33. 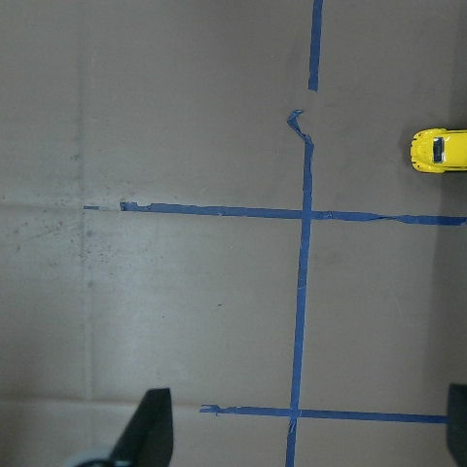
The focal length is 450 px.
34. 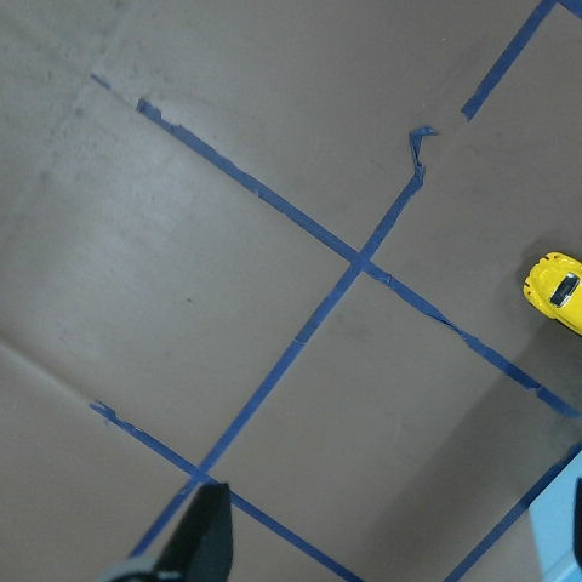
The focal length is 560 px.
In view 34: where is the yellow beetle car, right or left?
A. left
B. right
B
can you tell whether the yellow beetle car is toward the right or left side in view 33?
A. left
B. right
B
